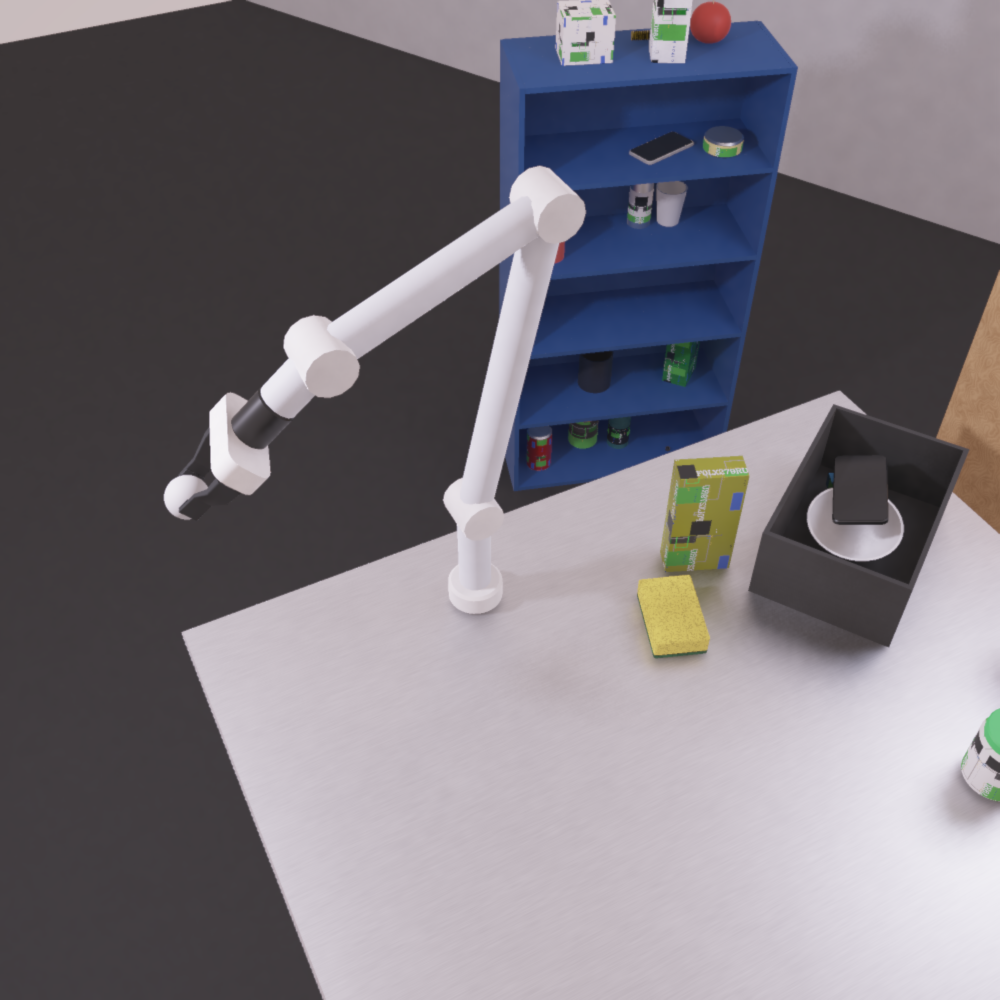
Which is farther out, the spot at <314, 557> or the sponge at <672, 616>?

the spot at <314, 557>

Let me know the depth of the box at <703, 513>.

1.51 metres

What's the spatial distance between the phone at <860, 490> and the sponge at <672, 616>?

0.33 metres

